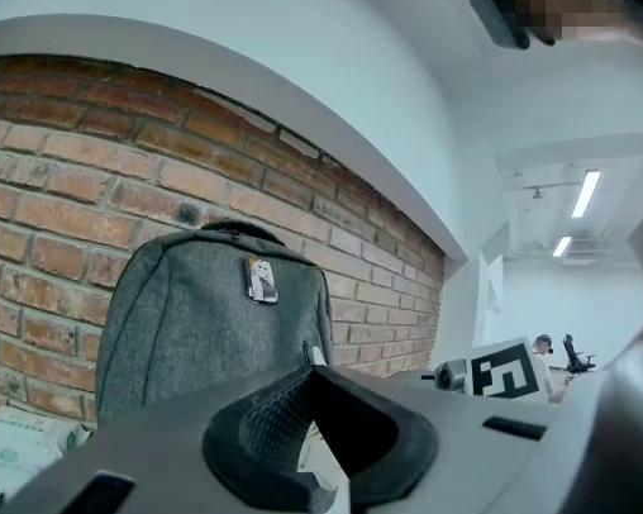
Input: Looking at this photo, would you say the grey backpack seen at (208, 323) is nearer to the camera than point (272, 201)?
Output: yes
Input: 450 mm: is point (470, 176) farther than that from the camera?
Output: yes
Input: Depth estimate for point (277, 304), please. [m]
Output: about 0.244 m
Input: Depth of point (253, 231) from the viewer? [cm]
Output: about 30.4 cm
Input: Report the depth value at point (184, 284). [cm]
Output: about 18.1 cm
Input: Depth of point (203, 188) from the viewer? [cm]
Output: about 28.6 cm
